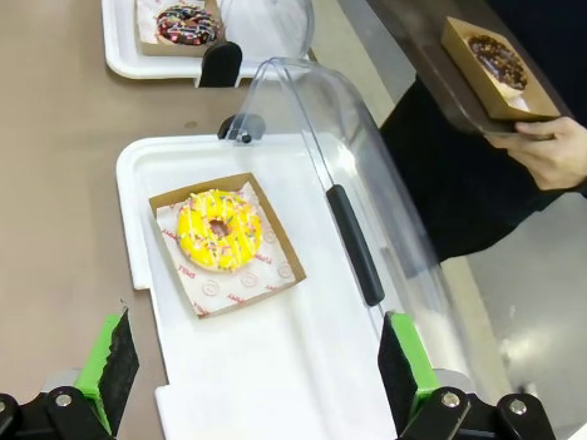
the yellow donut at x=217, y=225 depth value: 48.5 cm.
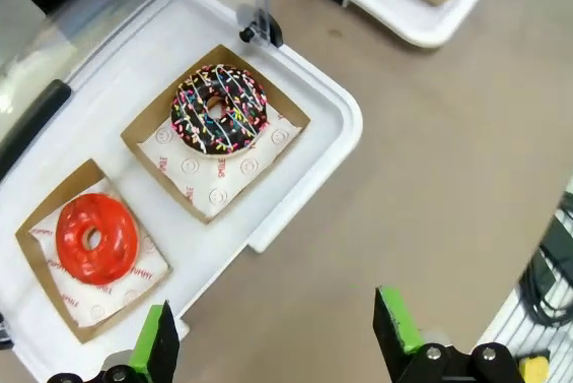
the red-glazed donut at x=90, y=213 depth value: 32.2 cm.
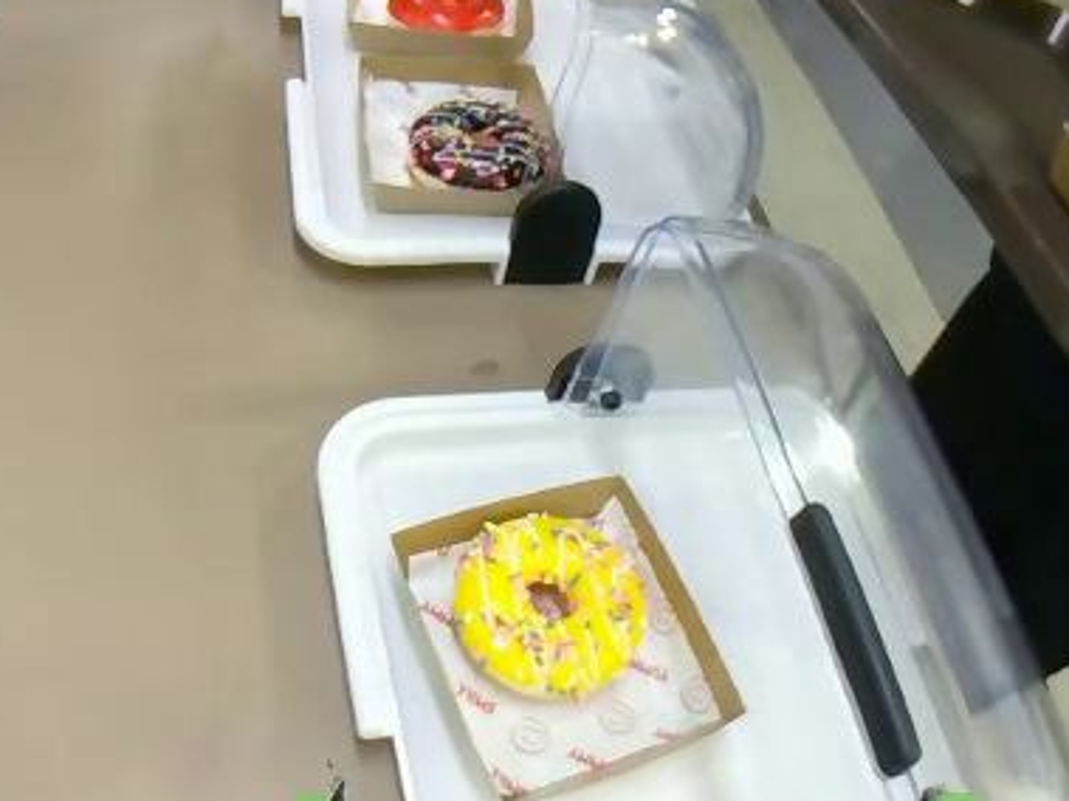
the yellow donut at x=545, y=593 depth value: 48.5 cm.
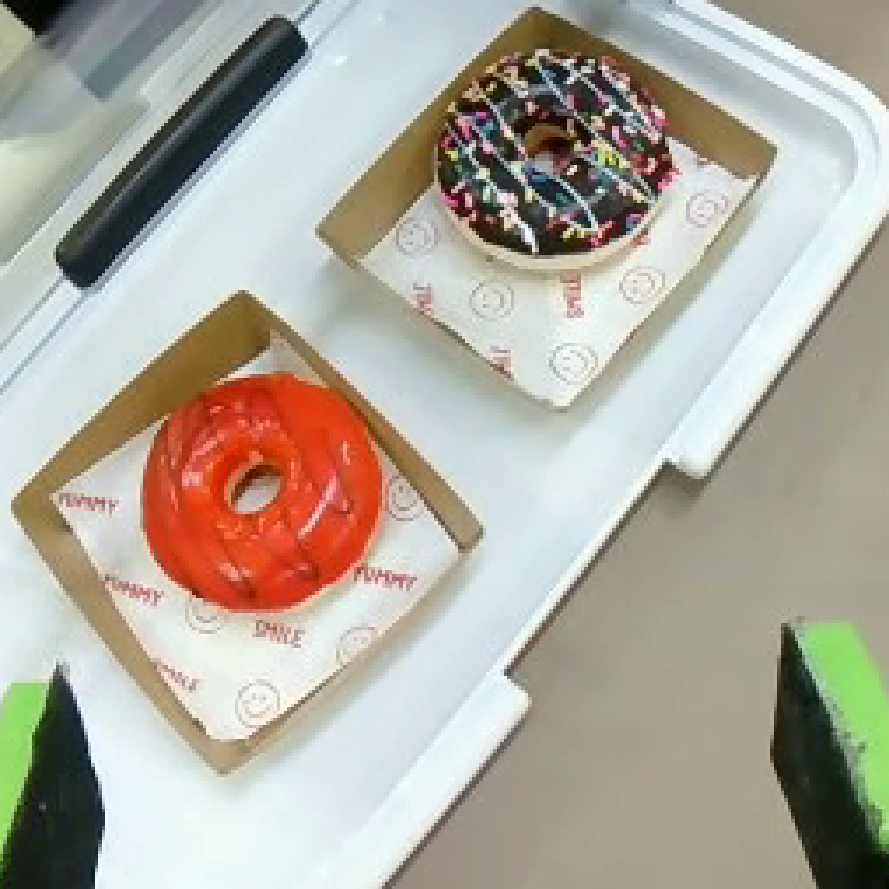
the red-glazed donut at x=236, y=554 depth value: 45.0 cm.
